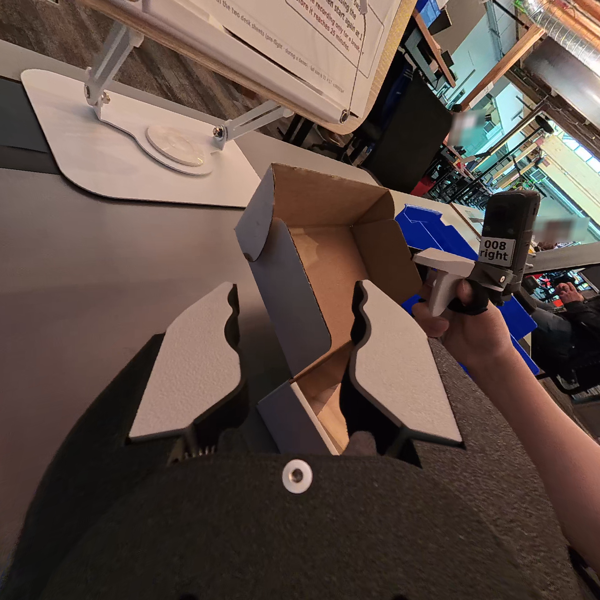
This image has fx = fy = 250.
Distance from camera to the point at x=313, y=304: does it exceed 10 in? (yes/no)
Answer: no
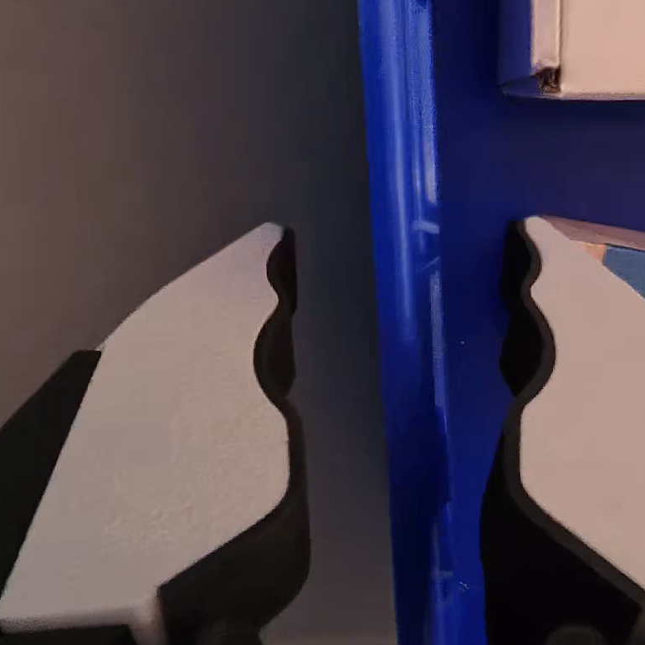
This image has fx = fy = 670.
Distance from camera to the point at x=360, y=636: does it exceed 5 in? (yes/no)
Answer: yes
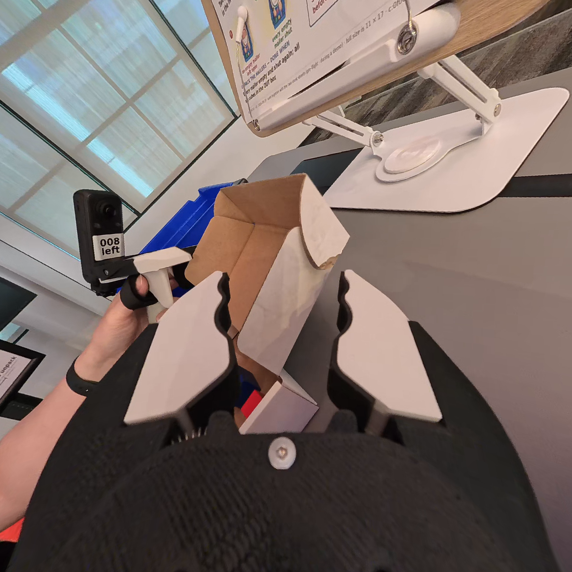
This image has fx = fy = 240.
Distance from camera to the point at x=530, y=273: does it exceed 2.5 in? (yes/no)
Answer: yes
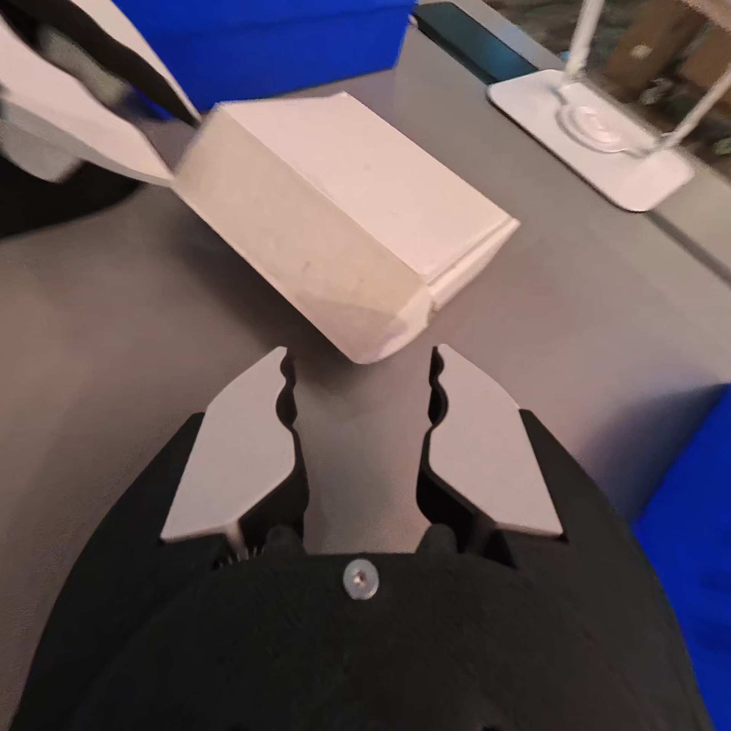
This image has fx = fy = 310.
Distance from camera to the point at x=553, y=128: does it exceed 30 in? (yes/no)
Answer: no
